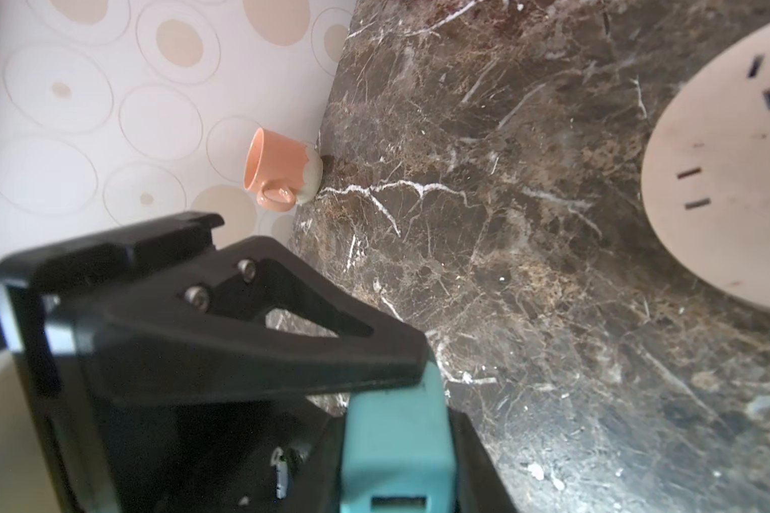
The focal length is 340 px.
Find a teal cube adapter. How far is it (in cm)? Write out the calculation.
Position in the image: (397, 507)
Edge pixels: (342, 452), (454, 452)
Span in the image = 454 − 342 = 112 px
Real span ≈ 2.5 cm
Distance = focal length × real span ÷ span in the image = 340 × 2.5 ÷ 112 = 7.6 cm
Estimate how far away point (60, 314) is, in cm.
7.9
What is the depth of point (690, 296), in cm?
15.1
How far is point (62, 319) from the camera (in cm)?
7.8
